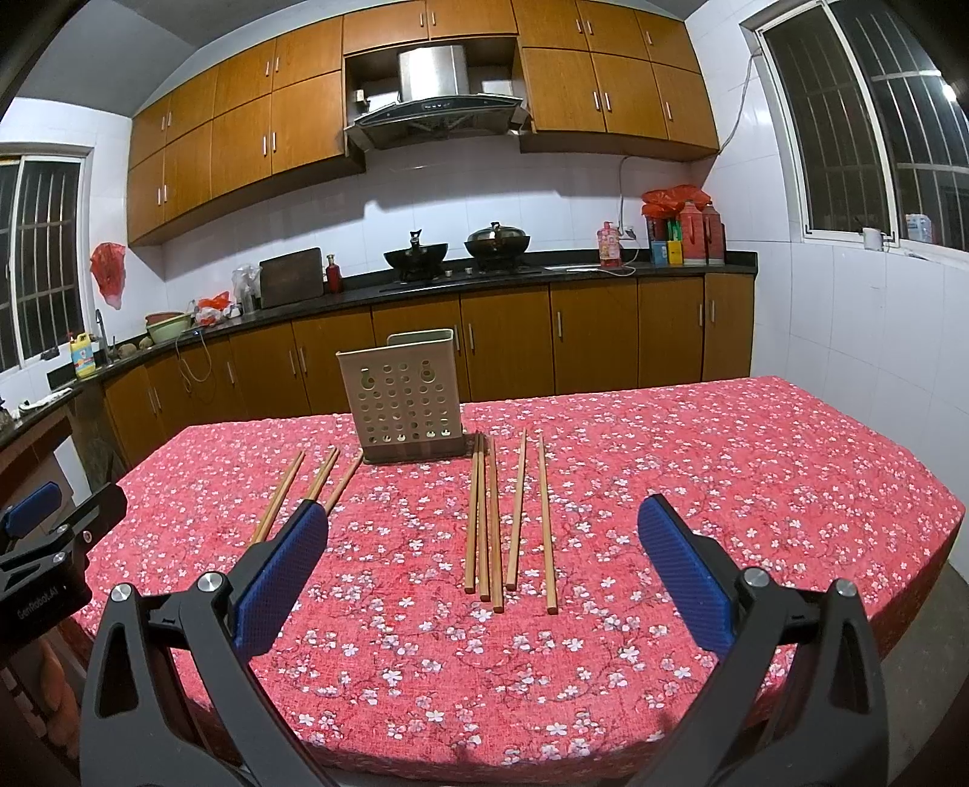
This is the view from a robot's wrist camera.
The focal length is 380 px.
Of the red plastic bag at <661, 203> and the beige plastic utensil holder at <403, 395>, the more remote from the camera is the red plastic bag.
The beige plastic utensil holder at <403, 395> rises 6 inches from the table.
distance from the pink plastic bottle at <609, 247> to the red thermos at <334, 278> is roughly 61 inches
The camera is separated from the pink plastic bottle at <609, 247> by 75 inches.
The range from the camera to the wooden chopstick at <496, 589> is 10 inches.
